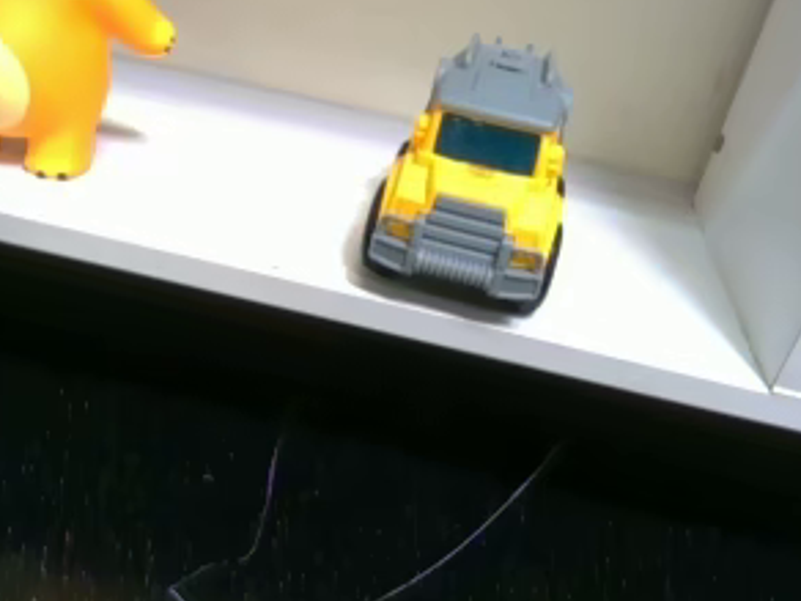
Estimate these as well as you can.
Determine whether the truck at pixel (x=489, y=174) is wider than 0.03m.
Yep.
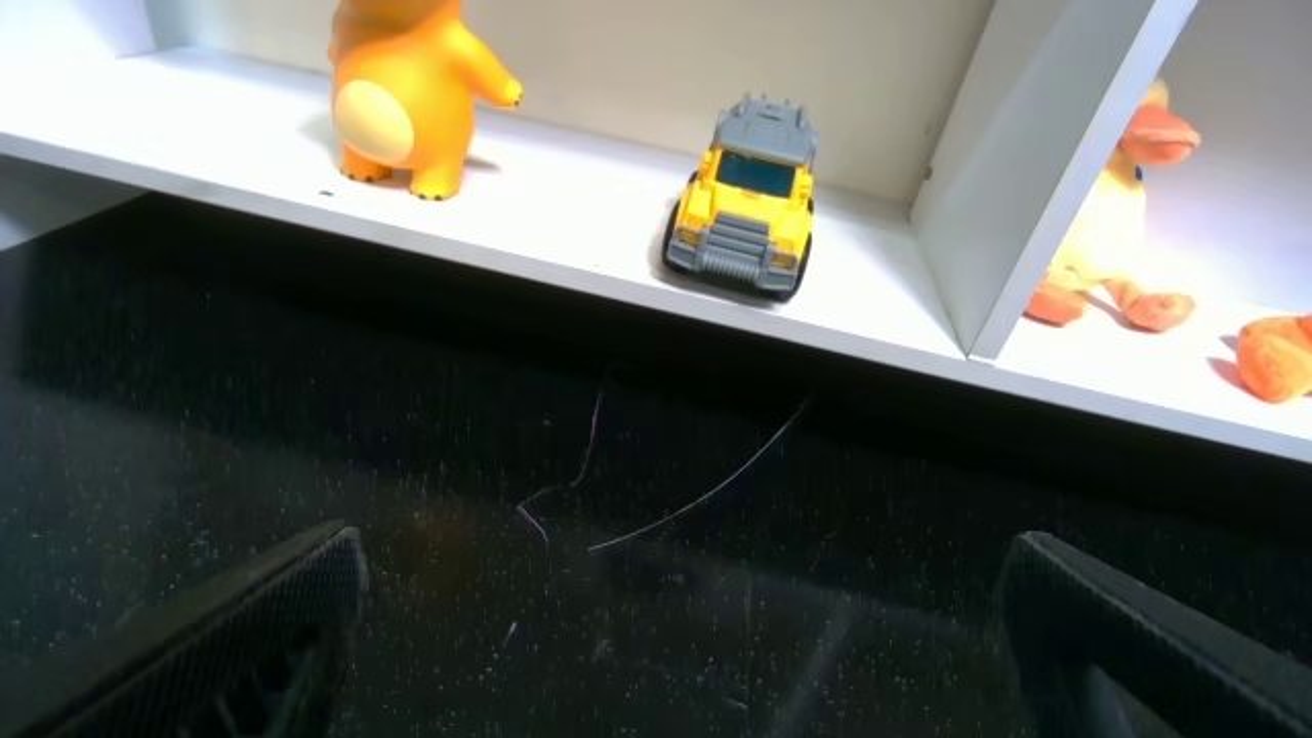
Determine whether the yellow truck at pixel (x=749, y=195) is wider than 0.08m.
Nope.
